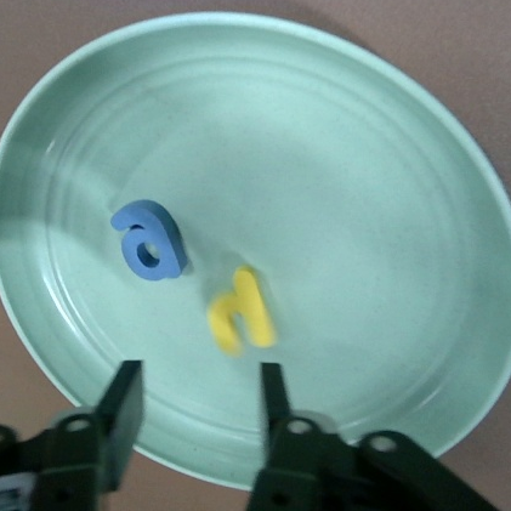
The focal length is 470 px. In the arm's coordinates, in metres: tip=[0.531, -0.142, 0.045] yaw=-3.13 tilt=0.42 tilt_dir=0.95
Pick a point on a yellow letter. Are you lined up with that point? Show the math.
Yellow letter: pixel (242, 311)
Spot straight below the gripper: (230, 330)
Error right in the image ≈ 0.005 m
Error up in the image ≈ 0.010 m
Image right, in the arm's axes = (cos(yaw), sin(yaw)) = (cos(-3.13), sin(-3.13)) = (-1.000, -0.012)
Image up, in the arm's axes = (-sin(yaw), cos(yaw)) = (0.012, -1.000)
Move = error right · image right + error up · image up = 0.005 · (-1.000, -0.012) + 0.010 · (0.012, -1.000) = (-0.005, -0.010) m
New position = tip + move = (0.531, -0.142) + (-0.005, -0.010) = (0.526, -0.152) m
Distance to move = √((-0.005)² + (-0.010)²) = 0.011 m
Lined up (within 0.02 m)? 0.011 < 0.02, so yes
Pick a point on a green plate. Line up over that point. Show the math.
Green plate: pixel (69, 135)
Spot straight below the gripper: (230, 330)
Error right in the image ≈ -0.061 m
Error up in the image ≈ 0.083 m
Image right, in the arm's axes = (cos(yaw), sin(yaw)) = (cos(-3.13), sin(-3.13)) = (-1.000, -0.012)
Image up, in the arm's axes = (-sin(yaw), cos(yaw)) = (0.012, -1.000)
Move = error right · image right + error up · image up = -0.061 · (-1.000, -0.012) + 0.083 · (0.012, -1.000) = (0.062, -0.082) m
New position = tip + move = (0.531, -0.142) + (0.062, -0.082) = (0.593, -0.224) m
Distance to move = √(0.062² + (-0.082)²) = 0.103 m
Lined up already (within 0.02 m)? 0.103 ≥ 0.02, so no
